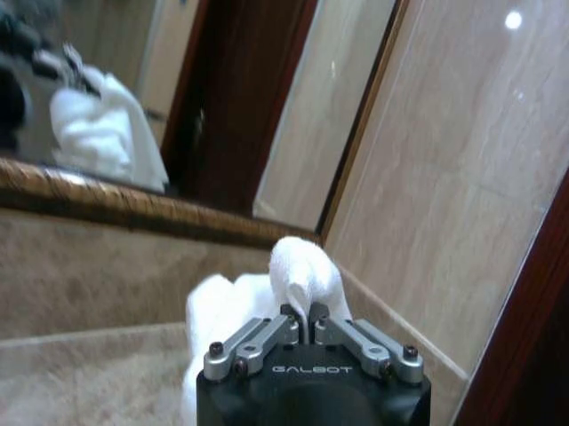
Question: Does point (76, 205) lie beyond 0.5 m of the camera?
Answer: No

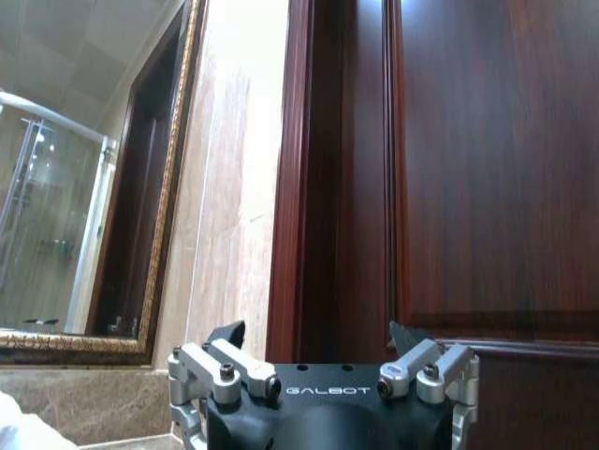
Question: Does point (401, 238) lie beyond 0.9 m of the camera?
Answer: No

